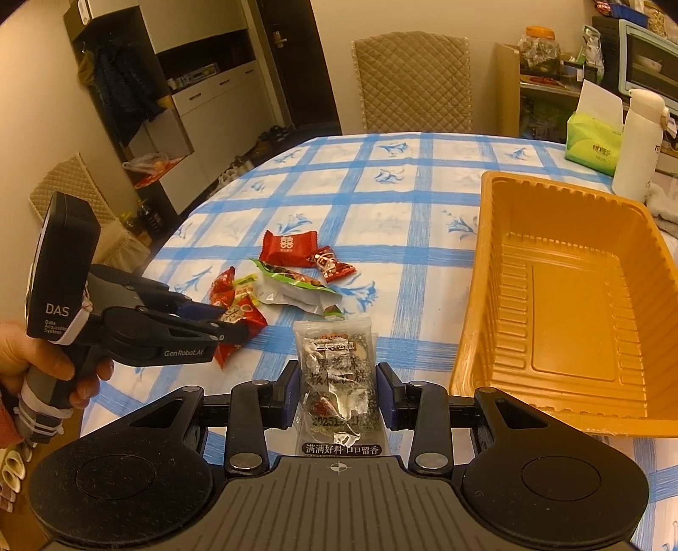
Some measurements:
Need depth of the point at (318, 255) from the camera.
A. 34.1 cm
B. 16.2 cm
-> A
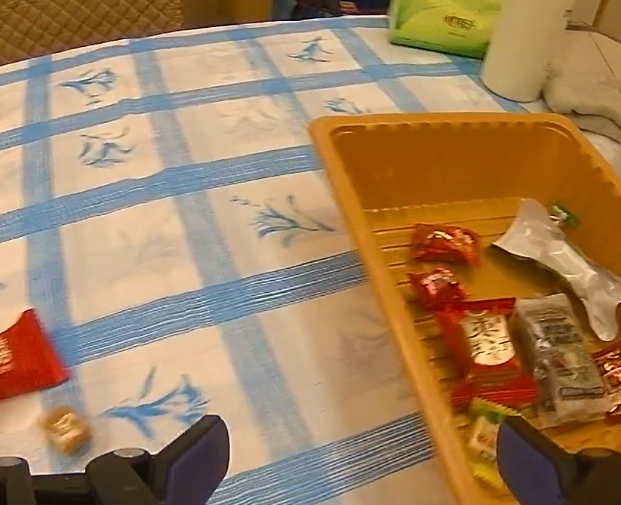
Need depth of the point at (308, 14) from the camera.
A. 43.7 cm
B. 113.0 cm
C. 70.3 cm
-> B
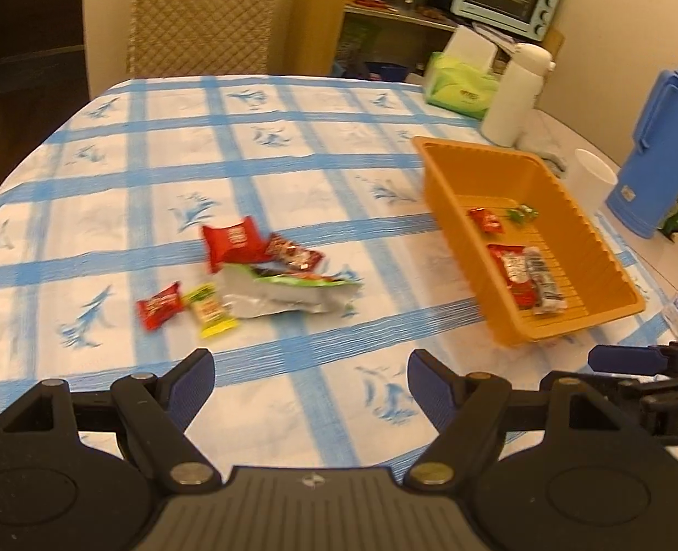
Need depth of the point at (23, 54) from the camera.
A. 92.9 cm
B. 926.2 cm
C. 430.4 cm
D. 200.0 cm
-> D
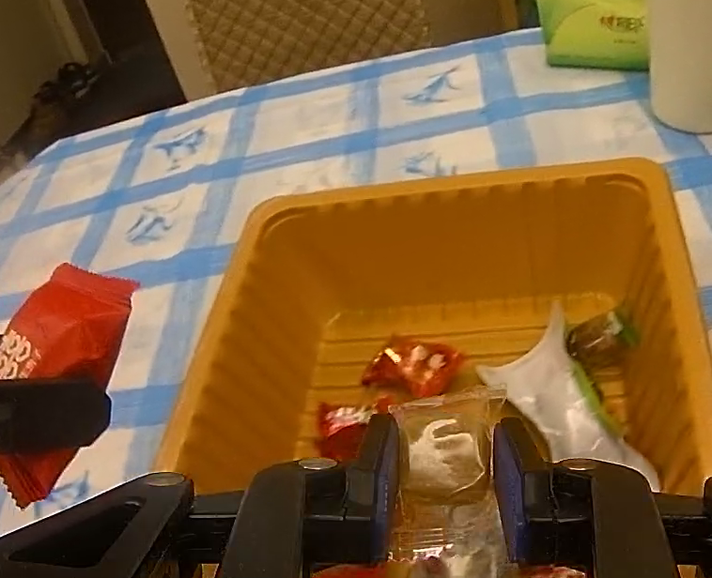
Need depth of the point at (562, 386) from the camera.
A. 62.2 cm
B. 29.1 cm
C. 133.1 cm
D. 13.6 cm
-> B
